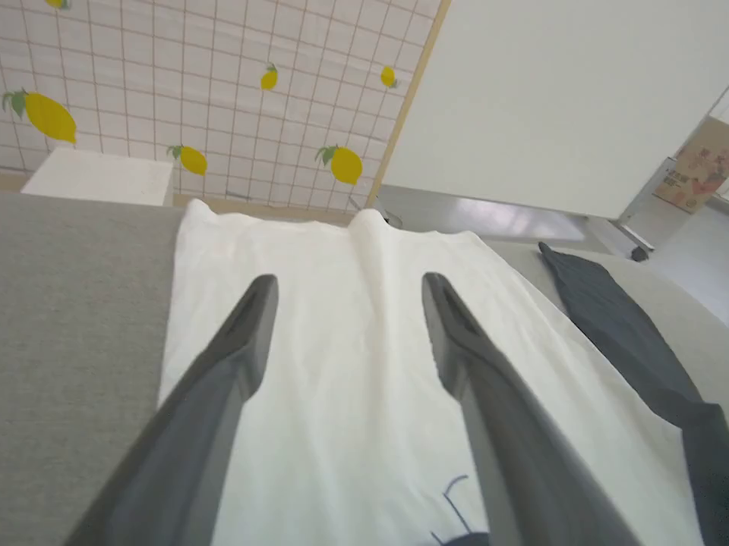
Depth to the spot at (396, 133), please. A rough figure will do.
about 0.85 metres

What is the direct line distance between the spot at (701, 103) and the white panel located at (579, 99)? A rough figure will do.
about 0.50 metres

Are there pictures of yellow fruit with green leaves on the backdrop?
Yes, there are several.

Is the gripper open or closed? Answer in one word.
Open

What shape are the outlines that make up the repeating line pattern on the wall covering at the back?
The lines form a grid of small squares.

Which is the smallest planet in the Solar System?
Mercury

